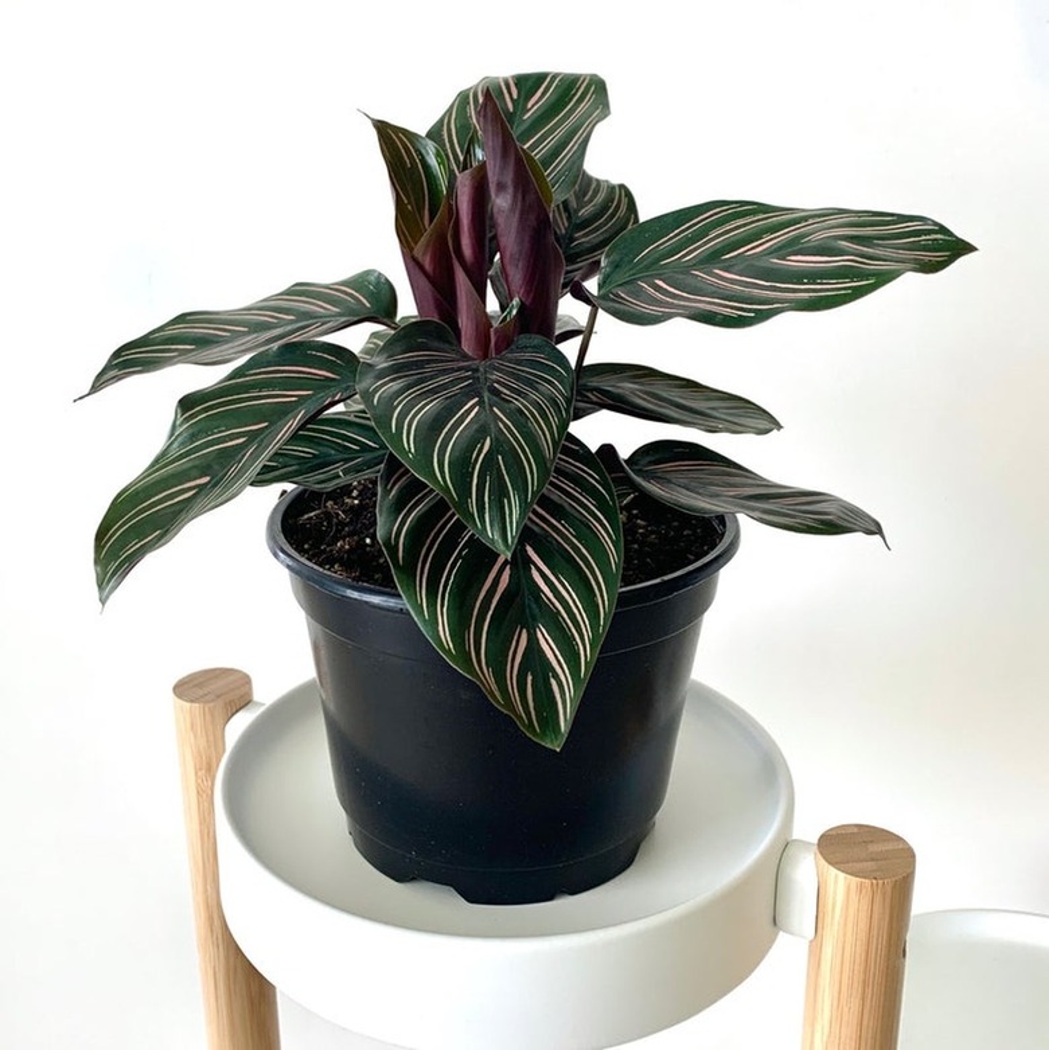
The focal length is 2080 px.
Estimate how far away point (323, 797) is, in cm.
87.5
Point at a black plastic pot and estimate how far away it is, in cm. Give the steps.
Location: (478, 758)
Opposite edges: (324, 722), (671, 750)
Size in the image = √((671 - 324)² + (750 - 722)²) = 348 px
True size ≈ 12.9 cm
Depth = focal length × true size / size in the image = 2080 × 12.9 / 348 = 77.1 cm
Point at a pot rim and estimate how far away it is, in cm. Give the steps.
Location: (396, 598)
Opposite edges: (270, 550), (718, 570)
Size in the image = √((718 - 270)² + (570 - 550)²) = 448 px
True size ≈ 16.1 cm
Depth = focal length × true size / size in the image = 2080 × 16.1 / 448 = 74.8 cm
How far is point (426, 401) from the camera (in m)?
0.67
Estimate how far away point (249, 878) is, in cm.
80.4
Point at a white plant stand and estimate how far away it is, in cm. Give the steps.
Location: (525, 949)
Opposite edges: (197, 879), (901, 928)
Size in the image = √((901 - 197)² + (928 - 879)²) = 706 px
True size ≈ 27.1 cm
Depth = focal length × true size / size in the image = 2080 × 27.1 / 706 = 79.8 cm
